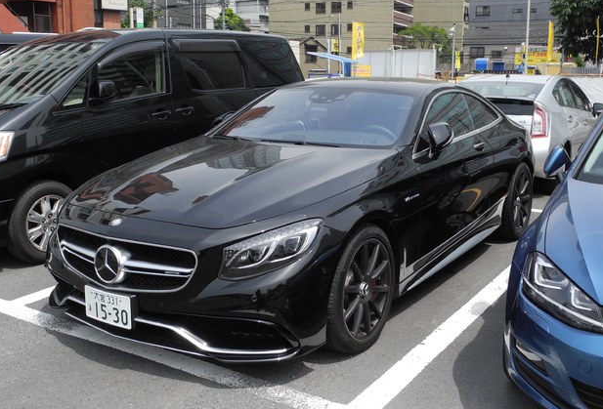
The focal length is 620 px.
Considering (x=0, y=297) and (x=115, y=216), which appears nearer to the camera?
(x=115, y=216)

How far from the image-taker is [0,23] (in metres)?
23.9

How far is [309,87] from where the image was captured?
4893 millimetres

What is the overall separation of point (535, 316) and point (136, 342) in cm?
191

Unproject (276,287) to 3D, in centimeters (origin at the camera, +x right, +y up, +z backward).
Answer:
(-12, -39, -291)

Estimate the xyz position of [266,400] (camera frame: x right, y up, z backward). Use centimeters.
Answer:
(-17, -96, -304)

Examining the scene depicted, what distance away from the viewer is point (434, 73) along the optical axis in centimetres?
4170

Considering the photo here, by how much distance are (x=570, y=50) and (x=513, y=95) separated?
1387 centimetres

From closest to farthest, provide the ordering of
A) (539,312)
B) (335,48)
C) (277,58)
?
1. (539,312)
2. (277,58)
3. (335,48)

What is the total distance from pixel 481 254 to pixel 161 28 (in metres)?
3.87

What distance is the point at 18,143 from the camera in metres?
4.85

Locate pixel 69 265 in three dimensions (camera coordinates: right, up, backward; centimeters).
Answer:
(-128, -34, -343)

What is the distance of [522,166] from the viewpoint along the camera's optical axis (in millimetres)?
5593

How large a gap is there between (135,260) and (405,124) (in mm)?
2022

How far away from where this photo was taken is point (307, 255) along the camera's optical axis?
9.89 feet

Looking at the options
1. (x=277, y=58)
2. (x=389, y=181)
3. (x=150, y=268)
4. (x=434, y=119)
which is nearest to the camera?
(x=150, y=268)

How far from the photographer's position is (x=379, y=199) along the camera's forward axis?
3539 mm

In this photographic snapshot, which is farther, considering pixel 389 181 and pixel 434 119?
pixel 434 119

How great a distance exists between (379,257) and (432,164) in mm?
899

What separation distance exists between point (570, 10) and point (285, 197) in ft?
58.8

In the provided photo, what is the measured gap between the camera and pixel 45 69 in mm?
5532

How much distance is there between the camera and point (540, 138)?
7543 millimetres

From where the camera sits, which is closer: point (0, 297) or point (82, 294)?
point (82, 294)
